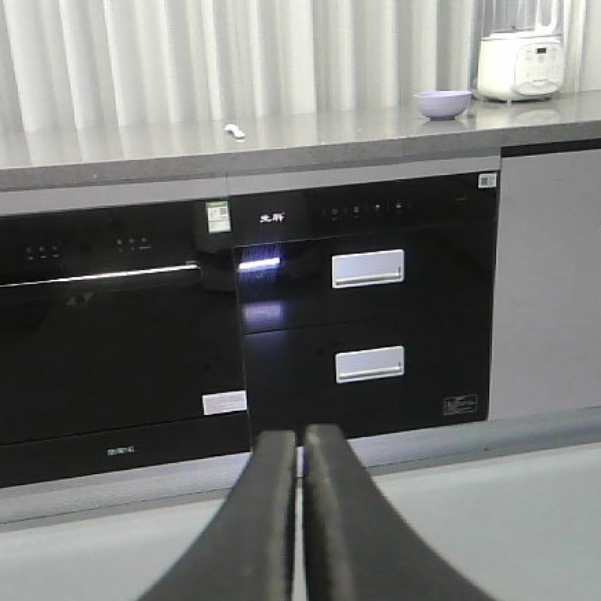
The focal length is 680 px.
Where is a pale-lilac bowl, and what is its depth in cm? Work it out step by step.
Position in the image: (443, 104)
Edge pixels: (418, 106), (469, 104)
Span in the image = sqrt((469 - 418)^2 + (106 - 104)^2) = 51 px
Actual span: about 11.7 cm
Distance = focal length * actual span / span in the image = 680 * 11.7 / 51 = 156.0 cm
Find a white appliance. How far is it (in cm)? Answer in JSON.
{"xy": [521, 62], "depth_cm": 181.6}
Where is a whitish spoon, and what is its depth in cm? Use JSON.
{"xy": [235, 131], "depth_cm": 159.3}
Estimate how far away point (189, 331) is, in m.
1.495
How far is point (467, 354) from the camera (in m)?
1.641
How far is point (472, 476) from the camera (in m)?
1.686
